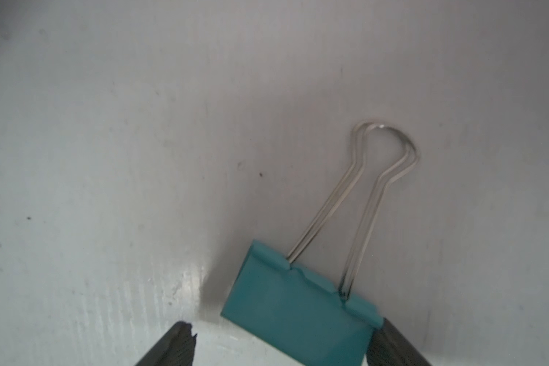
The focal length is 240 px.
To center the teal binder clip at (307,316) on the tool axis, the gripper moves 0.014 m right and 0.011 m up.
Measured from the camera, the teal binder clip is 0.086 m away.
